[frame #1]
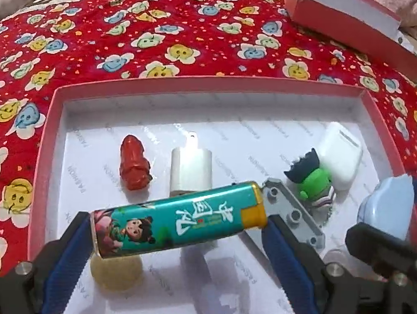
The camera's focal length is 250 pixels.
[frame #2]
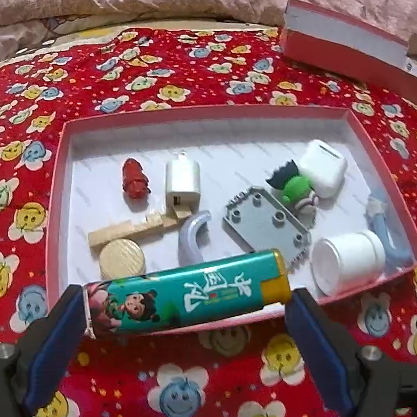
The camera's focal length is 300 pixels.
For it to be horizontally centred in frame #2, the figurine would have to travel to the right.
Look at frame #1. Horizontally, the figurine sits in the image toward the left.
